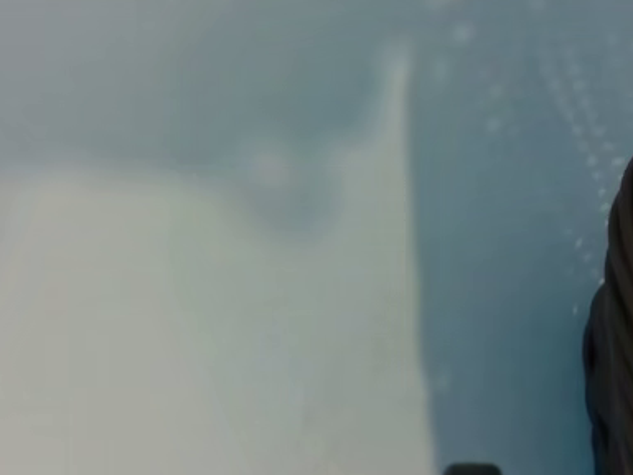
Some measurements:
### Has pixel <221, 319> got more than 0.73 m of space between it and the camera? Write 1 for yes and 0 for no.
0

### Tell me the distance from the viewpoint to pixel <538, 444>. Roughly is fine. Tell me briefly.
It's roughly 0.33 m from the lens.

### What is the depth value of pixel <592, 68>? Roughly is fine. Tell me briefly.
Approximately 0.35 m.

